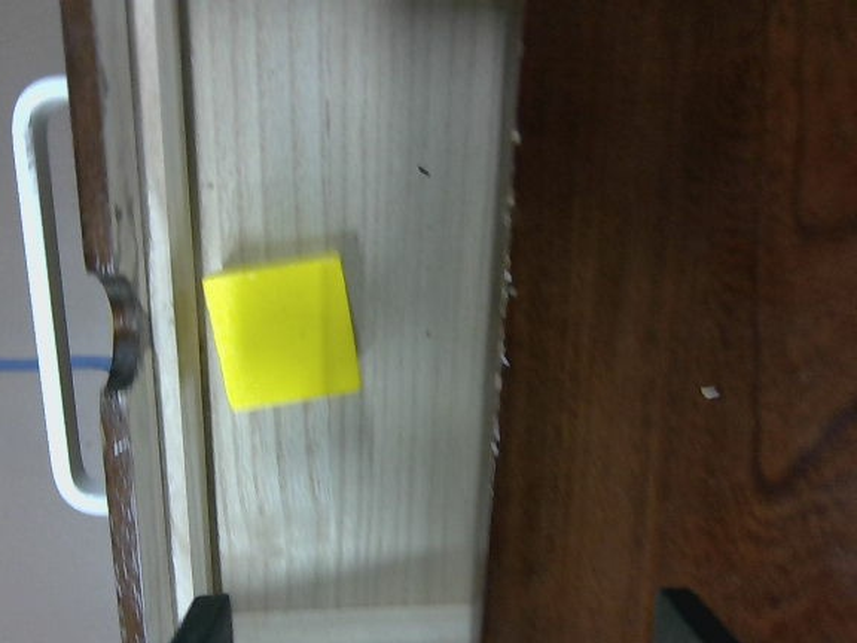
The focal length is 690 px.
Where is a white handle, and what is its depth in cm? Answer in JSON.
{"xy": [45, 96], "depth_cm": 23.7}
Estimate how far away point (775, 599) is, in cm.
25.0
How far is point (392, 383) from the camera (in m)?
0.305
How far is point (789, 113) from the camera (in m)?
0.208
